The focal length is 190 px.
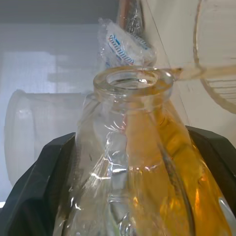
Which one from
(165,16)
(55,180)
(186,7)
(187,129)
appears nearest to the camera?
(55,180)

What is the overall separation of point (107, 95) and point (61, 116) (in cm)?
23.6

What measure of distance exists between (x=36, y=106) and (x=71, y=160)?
0.253 metres

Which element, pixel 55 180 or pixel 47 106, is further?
pixel 47 106

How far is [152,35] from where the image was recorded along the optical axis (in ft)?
1.207

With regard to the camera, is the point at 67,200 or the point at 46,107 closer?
the point at 67,200

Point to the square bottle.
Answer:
[136,162]

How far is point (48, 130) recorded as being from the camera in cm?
28.8

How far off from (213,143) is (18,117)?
283 millimetres

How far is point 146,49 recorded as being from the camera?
14.16 inches

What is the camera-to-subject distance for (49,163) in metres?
0.067

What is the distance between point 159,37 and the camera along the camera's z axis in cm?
33.9

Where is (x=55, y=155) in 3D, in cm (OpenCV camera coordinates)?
(-2.3, 1.4, 7.1)

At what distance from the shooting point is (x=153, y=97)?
0.261ft

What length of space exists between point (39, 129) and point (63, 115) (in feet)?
0.136

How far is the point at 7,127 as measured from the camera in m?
0.279

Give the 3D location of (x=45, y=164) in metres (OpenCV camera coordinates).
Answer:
(-0.025, 0.016, 0.067)

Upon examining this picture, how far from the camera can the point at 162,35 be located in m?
0.331
